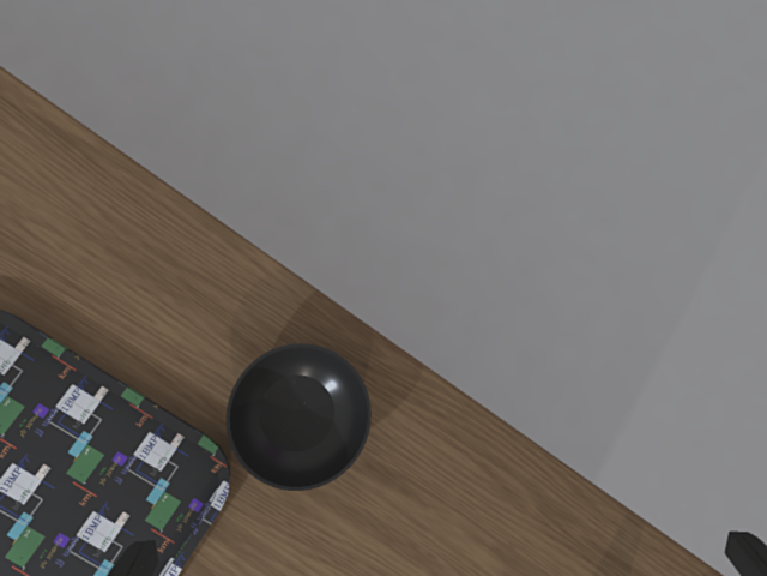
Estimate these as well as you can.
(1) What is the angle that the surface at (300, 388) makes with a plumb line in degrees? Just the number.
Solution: 90
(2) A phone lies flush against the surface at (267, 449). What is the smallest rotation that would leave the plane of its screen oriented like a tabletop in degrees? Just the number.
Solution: 35
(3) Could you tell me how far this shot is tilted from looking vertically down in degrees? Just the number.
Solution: 15
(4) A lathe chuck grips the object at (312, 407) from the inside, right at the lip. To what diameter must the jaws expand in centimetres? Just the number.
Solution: 8.9
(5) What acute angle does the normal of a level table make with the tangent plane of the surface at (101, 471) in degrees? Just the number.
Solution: 90
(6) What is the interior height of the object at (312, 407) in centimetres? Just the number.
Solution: 2.5
